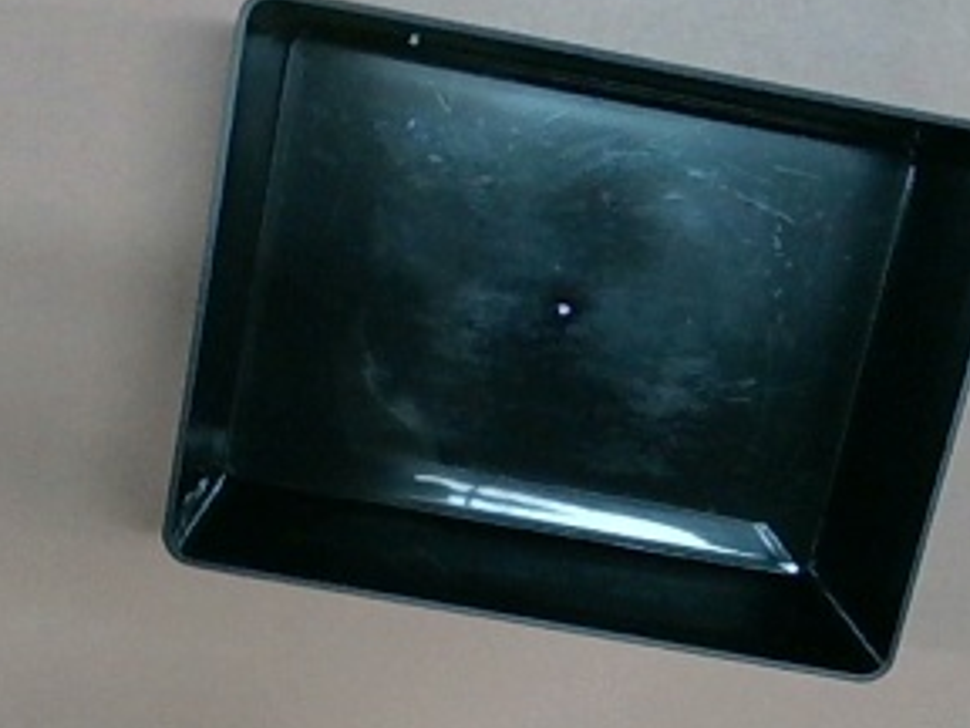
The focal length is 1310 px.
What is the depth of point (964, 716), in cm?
67.5
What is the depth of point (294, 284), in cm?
63.0
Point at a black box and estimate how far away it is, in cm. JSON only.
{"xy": [587, 328], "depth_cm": 63.4}
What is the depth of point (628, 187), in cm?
61.8
